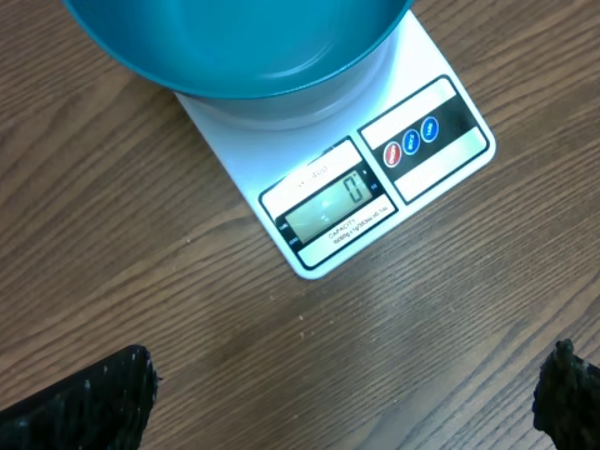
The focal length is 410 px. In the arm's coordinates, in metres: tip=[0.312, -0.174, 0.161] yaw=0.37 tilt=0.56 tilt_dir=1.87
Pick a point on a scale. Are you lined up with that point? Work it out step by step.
Scale: at (343, 151)
Spot straight below the gripper: (340, 305)
Gap right in the picture: about 0.000 m
Gap up in the picture: about 0.094 m
Picture right, in the arm's axes = (cos(yaw), sin(yaw)) = (cos(0.37), sin(0.37)) = (0.932, 0.362)
Picture up, in the arm's axes = (-sin(yaw), cos(yaw)) = (-0.362, 0.932)
Move = gap right * picture right + gap up * picture up = 0.000 * (0.932, 0.362) + 0.094 * (-0.362, 0.932) = (-0.034, 0.088) m
Goal = tip + move = (0.312, -0.174) + (-0.034, 0.088) = (0.278, -0.086) m
Distance to move = sqrt((-0.034)^2 + 0.088^2) = 0.094 m
Lined up (within 0.02 m)? 0.094 >= 0.02, so no
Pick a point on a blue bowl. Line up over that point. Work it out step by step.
Blue bowl: at (220, 49)
Spot straight below the gripper: (340, 305)
Gap right in the picture: about -0.071 m
Gap up in the picture: about 0.148 m
Picture right, in the arm's axes = (cos(yaw), sin(yaw)) = (cos(0.37), sin(0.37)) = (0.932, 0.362)
Picture up, in the arm's axes = (-sin(yaw), cos(yaw)) = (-0.362, 0.932)
Move = gap right * picture right + gap up * picture up = -0.071 * (0.932, 0.362) + 0.148 * (-0.362, 0.932) = (-0.120, 0.112) m
Goal = tip + move = (0.312, -0.174) + (-0.120, 0.112) = (0.192, -0.062) m
Distance to move = sqrt((-0.120)^2 + 0.112^2) = 0.164 m
Lined up before the move (within 0.02 m)? 0.164 >= 0.02, so no
